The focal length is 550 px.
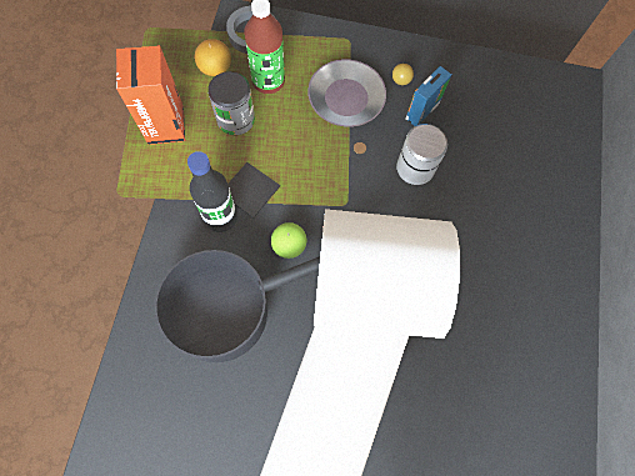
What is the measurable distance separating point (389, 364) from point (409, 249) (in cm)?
8.2

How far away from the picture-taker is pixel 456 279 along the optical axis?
1.212 feet

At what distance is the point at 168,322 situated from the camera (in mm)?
909

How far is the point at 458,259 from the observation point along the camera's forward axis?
374 mm

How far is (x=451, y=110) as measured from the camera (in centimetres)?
108.7

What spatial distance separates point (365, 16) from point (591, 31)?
4.243 ft

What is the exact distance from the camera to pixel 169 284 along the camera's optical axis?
896mm

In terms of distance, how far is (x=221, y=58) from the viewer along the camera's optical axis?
1.05 metres

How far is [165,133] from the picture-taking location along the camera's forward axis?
39.86 inches

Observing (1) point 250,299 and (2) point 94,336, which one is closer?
(1) point 250,299

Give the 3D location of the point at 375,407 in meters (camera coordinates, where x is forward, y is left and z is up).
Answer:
(0.382, -0.041, -0.118)

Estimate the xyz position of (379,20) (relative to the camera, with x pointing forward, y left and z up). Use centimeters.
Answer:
(143.0, -16.5, 58.1)

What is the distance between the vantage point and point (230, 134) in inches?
41.35

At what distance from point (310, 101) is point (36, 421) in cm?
131.8

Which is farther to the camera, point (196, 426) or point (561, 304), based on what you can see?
point (561, 304)

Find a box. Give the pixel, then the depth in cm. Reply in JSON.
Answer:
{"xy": [428, 95], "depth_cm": 97.9}

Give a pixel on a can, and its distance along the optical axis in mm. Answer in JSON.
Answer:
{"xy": [231, 103], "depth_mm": 954}

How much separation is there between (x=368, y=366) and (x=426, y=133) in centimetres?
65.2

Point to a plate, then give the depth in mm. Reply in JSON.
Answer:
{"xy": [346, 93], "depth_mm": 1089}
